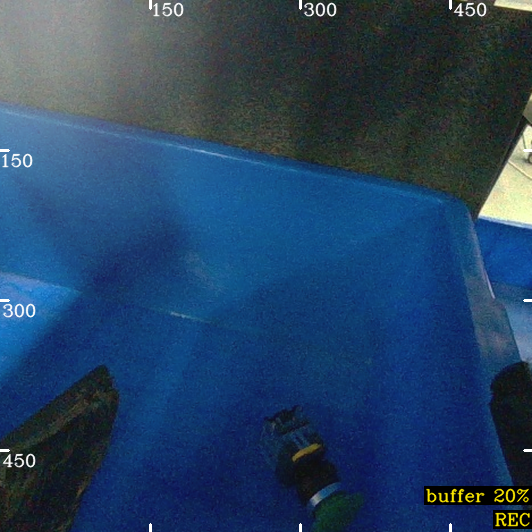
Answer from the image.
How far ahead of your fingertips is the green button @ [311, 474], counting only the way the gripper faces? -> The green button @ [311, 474]: 11.0 cm.
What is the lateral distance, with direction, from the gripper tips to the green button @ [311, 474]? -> Probably 1.9 cm right.
